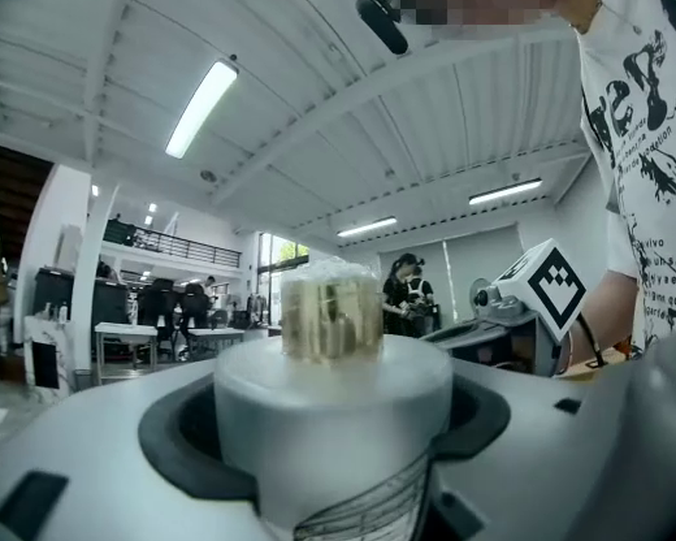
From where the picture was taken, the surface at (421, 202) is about eleven feet away.
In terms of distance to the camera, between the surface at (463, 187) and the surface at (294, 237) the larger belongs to the surface at (294, 237).
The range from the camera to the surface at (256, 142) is six feet.
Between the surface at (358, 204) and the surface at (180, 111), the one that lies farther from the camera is the surface at (358, 204).
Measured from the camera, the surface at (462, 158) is seven feet away.
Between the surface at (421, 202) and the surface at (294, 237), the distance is nine feet.
